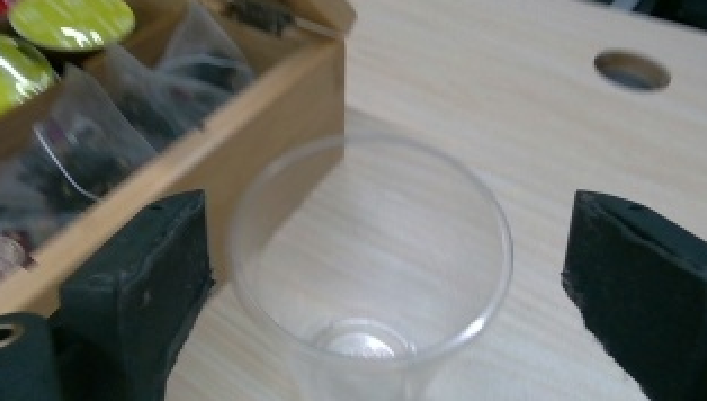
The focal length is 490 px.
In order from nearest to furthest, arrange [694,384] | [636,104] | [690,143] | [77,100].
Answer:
[694,384] < [77,100] < [690,143] < [636,104]

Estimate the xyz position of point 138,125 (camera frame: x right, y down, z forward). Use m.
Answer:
(-0.086, -0.030, 0.192)

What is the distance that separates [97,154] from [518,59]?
0.924ft

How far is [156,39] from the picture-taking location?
0.222 metres

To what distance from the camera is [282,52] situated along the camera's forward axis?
0.226 meters

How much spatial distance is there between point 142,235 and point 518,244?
19.7cm

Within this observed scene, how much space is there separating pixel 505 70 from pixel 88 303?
322 millimetres

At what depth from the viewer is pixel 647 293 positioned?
76 mm

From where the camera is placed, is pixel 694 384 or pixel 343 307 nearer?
pixel 694 384

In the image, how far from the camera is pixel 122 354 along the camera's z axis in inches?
2.54

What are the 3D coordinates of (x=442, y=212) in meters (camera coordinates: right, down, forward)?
(0.026, 0.004, 0.146)

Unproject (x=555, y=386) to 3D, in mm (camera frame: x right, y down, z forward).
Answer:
(78, 72, 193)

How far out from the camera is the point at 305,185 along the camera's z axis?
147mm

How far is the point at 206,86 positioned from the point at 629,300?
7.07 inches

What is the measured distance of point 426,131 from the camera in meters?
0.290

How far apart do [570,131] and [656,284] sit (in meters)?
0.241

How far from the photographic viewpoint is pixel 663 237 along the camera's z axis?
0.075 metres

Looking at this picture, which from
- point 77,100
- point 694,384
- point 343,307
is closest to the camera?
point 694,384

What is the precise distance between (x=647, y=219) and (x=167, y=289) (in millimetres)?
78

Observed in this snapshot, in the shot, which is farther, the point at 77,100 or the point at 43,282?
the point at 77,100

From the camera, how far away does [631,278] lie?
79mm

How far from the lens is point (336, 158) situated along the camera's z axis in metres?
0.147

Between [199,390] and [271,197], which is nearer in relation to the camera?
[271,197]
